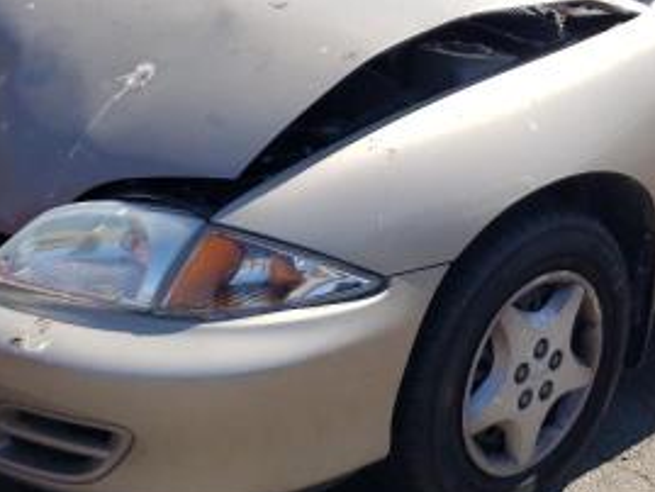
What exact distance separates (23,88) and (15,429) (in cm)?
69

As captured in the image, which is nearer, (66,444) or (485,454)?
(66,444)

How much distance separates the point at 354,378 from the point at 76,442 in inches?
19.4

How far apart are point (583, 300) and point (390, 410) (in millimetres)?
601

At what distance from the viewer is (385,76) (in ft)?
8.64

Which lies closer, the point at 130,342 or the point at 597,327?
the point at 130,342

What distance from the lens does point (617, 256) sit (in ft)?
9.05

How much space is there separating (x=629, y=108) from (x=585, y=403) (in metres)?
0.68

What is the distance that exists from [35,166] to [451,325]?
2.79 feet

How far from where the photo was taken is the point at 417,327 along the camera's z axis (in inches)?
92.9

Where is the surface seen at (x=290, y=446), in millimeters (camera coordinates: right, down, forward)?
(-63, 354, 2270)

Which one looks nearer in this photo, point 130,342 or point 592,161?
point 130,342

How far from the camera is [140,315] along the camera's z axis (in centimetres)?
220

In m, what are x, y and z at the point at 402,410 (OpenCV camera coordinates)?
(0.15, 0.32, 2.45)

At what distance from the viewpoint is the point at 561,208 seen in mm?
2632

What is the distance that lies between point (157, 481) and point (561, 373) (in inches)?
38.5

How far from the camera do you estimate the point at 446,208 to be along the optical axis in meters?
2.34

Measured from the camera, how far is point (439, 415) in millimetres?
2470

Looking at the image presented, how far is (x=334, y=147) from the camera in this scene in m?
2.34

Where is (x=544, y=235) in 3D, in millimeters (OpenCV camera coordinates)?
(442, -22, 2535)

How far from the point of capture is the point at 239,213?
7.31 feet
